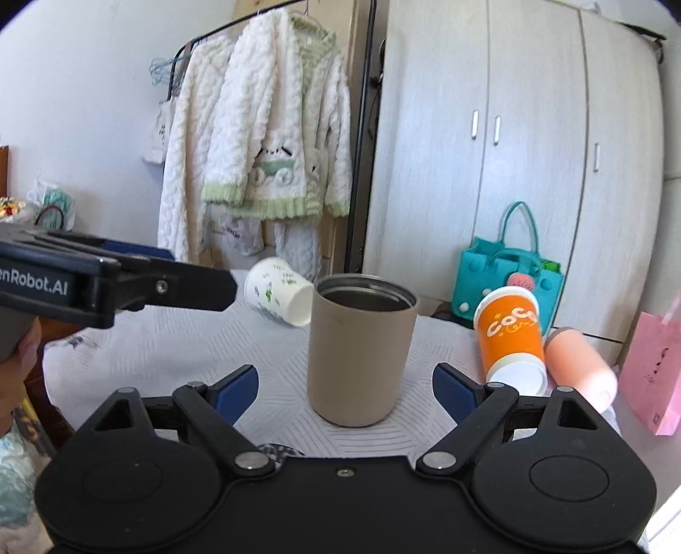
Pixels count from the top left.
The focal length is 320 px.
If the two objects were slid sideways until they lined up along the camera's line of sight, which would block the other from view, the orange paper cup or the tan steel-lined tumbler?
the tan steel-lined tumbler
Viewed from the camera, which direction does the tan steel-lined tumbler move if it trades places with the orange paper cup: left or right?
right
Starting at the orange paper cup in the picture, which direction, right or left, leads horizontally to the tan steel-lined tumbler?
left
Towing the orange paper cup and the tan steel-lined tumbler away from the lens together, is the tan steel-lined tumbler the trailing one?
yes
